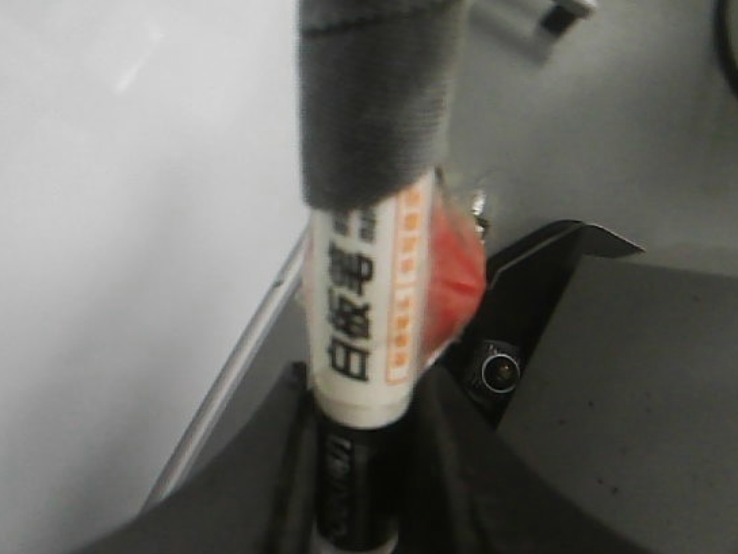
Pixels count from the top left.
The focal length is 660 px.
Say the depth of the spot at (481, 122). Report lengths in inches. Estimated at 42.9 in.
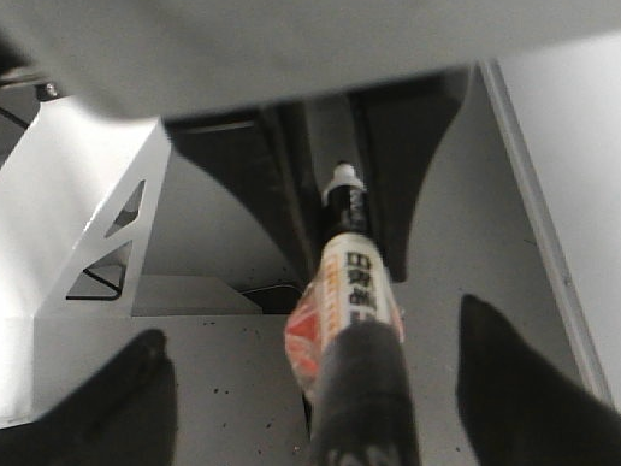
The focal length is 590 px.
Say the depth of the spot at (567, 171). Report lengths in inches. Estimated at 15.8 in.
